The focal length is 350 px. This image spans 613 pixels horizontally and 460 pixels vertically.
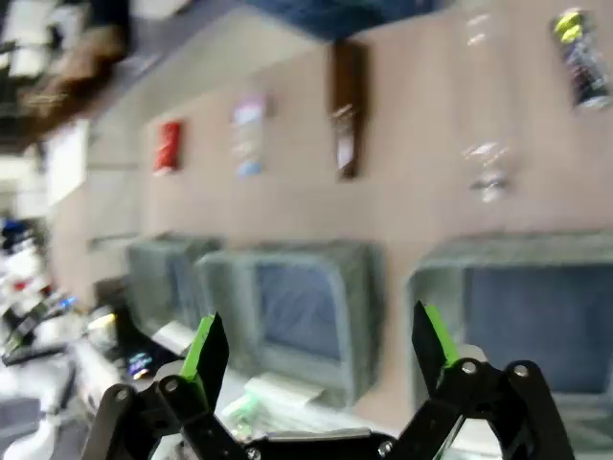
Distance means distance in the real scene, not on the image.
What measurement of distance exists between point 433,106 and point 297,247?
28.3 centimetres

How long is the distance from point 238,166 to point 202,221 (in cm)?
17.1

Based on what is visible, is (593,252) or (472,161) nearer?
(593,252)

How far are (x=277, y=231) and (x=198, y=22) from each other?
8.128 feet

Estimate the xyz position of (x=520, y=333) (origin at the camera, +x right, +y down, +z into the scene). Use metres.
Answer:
(0.254, 0.114, 0.349)

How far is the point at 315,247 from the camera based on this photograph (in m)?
0.503

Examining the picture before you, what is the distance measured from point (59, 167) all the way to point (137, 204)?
2.043 ft

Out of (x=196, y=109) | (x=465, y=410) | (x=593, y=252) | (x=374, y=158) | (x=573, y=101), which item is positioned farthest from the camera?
(x=196, y=109)

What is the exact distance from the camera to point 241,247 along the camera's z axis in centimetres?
66.4

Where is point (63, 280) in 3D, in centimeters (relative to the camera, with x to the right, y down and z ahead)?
(-157.6, 28.0, 185.2)

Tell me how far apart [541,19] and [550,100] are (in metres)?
0.105

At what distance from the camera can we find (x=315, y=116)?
52.1 cm

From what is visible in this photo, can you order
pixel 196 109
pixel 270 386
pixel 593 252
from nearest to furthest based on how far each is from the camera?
pixel 593 252 → pixel 270 386 → pixel 196 109

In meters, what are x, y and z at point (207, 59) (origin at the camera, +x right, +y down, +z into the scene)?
(-0.715, -1.269, 2.202)

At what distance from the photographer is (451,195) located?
399 mm

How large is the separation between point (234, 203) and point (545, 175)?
1.762 feet

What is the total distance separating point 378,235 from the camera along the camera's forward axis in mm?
471

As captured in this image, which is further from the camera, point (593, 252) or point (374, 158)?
point (374, 158)

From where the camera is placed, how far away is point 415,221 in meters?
0.435

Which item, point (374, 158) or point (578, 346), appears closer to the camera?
point (578, 346)

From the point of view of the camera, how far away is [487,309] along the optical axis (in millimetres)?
375

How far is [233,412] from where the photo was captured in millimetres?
847

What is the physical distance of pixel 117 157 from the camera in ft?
6.563
